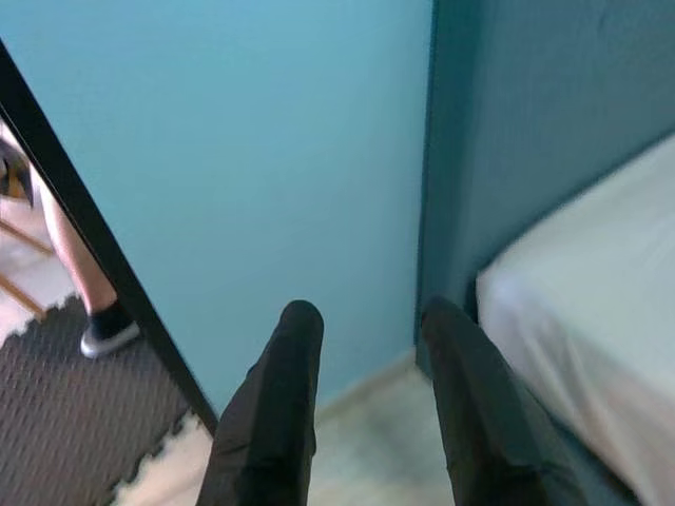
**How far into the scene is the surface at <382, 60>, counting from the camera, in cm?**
52.3

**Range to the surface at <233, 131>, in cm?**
48.1

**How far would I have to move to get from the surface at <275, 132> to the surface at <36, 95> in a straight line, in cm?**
23.0

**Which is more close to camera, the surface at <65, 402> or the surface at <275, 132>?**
surface at <275, 132>

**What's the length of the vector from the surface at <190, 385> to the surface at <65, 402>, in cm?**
49.9

